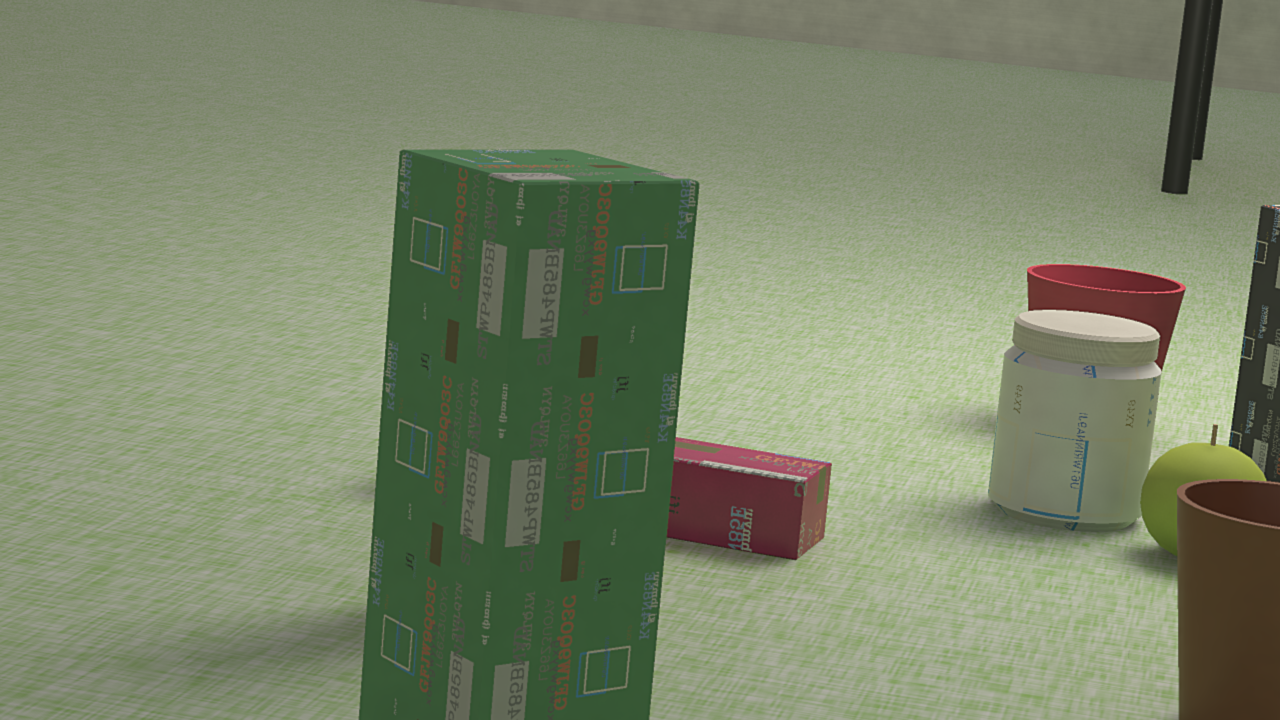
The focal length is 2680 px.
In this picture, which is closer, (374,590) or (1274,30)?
(374,590)

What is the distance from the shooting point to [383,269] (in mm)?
1903

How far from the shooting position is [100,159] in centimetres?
233.0

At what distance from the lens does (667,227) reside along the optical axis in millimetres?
856

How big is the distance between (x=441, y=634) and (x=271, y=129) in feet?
6.03

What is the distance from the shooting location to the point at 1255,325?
147.0 centimetres

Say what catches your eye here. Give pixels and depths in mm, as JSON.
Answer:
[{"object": "jar", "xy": [1075, 420], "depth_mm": 1312}]

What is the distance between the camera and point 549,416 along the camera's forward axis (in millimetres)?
844

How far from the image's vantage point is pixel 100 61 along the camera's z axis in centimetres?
315.3

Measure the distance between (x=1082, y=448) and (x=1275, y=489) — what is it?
25.7 cm

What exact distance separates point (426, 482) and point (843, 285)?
3.845 feet

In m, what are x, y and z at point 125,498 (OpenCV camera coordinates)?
(-0.236, 0.063, 1.228)

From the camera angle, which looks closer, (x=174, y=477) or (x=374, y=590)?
(x=374, y=590)

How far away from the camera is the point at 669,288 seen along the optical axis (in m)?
0.86

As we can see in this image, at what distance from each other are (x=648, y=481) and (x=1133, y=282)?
2.517 feet

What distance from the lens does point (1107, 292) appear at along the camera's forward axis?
1500mm

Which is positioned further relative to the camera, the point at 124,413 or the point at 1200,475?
the point at 124,413

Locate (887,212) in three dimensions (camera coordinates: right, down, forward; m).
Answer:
(0.226, -0.135, 2.451)
